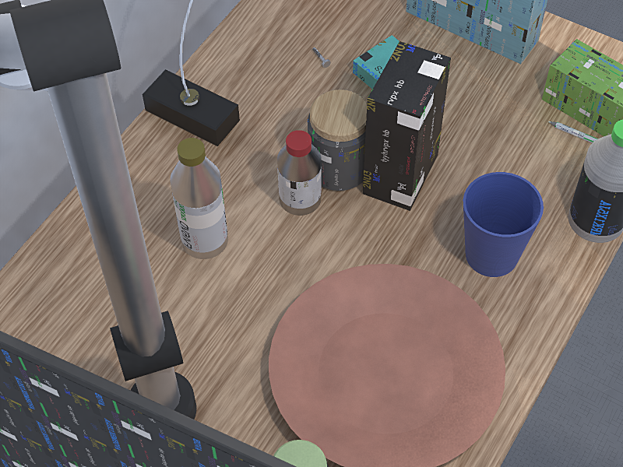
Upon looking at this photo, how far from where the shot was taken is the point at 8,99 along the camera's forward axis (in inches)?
58.34

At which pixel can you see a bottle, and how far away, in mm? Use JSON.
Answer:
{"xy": [299, 174], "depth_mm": 1357}

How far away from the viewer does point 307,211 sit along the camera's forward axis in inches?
55.91

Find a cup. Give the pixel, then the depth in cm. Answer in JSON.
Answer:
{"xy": [499, 215], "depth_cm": 137.6}

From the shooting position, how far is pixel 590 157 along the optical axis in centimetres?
131.2

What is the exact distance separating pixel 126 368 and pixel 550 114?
69.4 cm

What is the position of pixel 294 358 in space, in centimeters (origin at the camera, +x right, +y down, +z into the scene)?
(-1.9, 14.1, 129.8)

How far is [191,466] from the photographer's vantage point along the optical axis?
0.792 meters

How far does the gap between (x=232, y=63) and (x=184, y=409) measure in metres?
0.534

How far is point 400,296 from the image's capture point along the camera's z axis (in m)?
1.346

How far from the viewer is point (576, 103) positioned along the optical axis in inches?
58.41

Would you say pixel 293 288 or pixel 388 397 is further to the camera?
pixel 293 288

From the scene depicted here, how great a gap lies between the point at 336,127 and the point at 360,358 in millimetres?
274

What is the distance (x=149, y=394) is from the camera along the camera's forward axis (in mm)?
1194

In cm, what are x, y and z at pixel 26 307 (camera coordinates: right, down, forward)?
(-33.6, 8.8, 135.3)

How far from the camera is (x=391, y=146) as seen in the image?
1.340m

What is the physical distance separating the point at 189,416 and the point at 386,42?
597 mm

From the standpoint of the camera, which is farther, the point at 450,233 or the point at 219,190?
the point at 450,233

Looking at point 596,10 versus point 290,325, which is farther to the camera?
point 596,10
